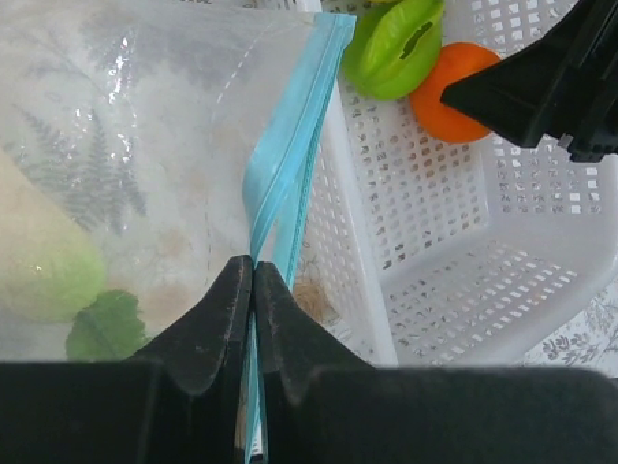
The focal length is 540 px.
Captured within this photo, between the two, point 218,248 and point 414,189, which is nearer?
point 218,248

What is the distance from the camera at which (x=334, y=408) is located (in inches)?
1.31

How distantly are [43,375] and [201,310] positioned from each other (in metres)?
0.070

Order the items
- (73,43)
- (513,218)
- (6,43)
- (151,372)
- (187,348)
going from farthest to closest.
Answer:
(513,218)
(73,43)
(6,43)
(187,348)
(151,372)

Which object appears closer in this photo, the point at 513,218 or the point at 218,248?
the point at 218,248

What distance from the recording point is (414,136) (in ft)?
1.455

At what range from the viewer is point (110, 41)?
0.972 feet

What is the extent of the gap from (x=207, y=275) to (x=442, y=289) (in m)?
0.196

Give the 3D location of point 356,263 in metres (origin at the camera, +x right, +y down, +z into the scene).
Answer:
(0.025, 0.017, 0.300)

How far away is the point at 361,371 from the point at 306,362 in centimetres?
4.7

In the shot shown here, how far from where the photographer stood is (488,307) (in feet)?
1.349

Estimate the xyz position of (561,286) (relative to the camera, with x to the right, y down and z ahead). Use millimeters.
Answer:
(189, 41, 424)

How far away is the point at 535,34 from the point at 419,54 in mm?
116

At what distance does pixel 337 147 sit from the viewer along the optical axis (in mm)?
274

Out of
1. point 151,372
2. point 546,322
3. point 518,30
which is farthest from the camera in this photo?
point 518,30

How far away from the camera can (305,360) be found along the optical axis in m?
0.081

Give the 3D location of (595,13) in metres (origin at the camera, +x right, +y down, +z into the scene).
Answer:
(0.155, -0.119, 0.299)

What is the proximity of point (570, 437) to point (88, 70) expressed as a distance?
31.0cm

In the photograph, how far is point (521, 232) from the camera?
1.589 feet

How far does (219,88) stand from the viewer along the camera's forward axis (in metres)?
0.333

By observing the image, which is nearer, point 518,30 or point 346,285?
point 346,285

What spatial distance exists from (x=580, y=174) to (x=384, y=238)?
0.538 feet

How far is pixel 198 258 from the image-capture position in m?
0.337
